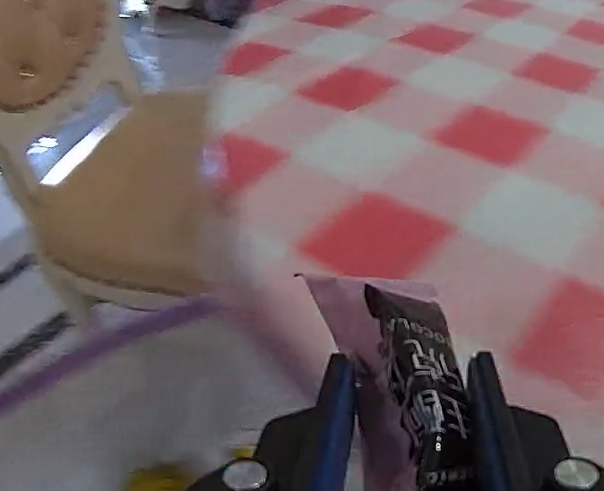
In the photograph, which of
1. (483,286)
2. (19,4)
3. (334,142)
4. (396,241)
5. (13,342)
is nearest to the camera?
(483,286)

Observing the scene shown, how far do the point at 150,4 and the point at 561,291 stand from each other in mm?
3070

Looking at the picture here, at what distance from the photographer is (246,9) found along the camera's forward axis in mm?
2861

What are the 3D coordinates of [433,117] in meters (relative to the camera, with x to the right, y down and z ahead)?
(0.082, -0.082, 0.338)

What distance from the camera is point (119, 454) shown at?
0.967 feet

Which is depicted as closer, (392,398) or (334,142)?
(392,398)

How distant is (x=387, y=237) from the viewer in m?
0.262

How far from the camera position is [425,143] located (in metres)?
0.318

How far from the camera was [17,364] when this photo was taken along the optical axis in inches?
50.86

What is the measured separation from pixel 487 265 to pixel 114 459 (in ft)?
0.766

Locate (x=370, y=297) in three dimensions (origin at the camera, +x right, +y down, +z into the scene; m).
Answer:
(0.016, 0.012, 0.128)

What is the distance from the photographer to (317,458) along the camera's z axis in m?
0.089

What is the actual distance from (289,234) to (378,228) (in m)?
0.044

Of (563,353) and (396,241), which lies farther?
(396,241)

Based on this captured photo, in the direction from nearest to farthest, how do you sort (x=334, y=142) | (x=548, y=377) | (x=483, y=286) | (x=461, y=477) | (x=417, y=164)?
(x=461, y=477), (x=548, y=377), (x=483, y=286), (x=417, y=164), (x=334, y=142)

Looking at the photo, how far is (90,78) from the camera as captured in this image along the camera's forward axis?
100.8 cm

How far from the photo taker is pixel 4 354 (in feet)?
4.331

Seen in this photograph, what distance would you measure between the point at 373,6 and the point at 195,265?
1.300 feet

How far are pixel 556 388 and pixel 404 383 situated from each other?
0.366ft

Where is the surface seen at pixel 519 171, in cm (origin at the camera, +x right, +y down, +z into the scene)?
(11.9, -4.1, 28.6)

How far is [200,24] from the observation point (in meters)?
2.890

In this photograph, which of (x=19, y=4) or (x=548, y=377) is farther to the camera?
(x=19, y=4)

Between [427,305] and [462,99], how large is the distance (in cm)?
26.5
